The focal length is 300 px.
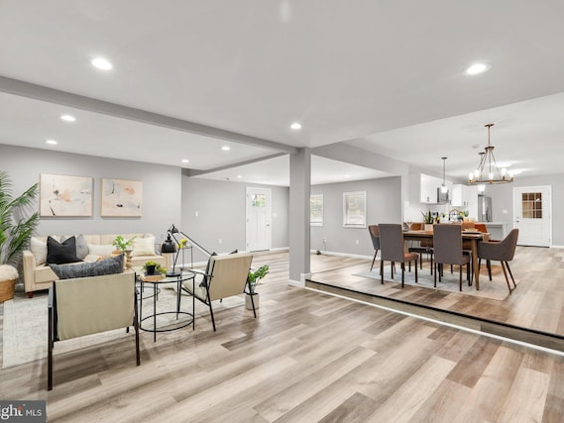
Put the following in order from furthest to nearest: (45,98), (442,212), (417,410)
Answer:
(442,212)
(45,98)
(417,410)

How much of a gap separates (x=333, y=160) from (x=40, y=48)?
4357 mm

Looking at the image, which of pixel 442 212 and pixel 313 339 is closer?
pixel 313 339

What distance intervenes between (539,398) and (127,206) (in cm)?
658

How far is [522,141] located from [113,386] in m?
6.79

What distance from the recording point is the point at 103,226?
590 cm

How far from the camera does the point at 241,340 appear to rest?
292 cm

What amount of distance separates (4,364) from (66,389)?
0.86 metres

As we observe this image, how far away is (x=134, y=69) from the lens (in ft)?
8.03

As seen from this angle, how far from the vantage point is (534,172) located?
896cm

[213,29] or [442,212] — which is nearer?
[213,29]

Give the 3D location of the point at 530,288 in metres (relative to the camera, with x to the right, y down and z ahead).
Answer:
(3.71, 1.15, 4.28)

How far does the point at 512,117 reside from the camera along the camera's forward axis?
396 centimetres

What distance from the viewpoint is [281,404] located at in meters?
1.93

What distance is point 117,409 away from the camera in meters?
1.91

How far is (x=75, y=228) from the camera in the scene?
5.61m

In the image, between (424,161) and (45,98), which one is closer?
(45,98)

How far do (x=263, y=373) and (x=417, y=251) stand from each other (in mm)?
4683

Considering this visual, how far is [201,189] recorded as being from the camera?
8.10 metres

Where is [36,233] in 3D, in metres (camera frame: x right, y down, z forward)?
(-4.13, 0.37, 5.21)

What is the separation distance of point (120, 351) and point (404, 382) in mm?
2418

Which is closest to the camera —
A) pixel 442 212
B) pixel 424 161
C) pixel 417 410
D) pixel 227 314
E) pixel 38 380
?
pixel 417 410

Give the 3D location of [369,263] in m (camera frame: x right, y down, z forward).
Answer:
(2.14, 1.26, 7.18)
